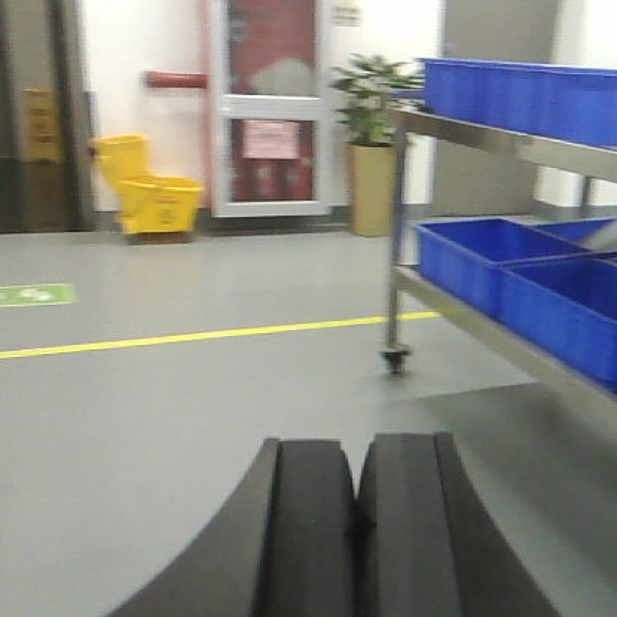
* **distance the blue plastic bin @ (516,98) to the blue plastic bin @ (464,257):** 18 in
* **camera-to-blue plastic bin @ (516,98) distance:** 69 in
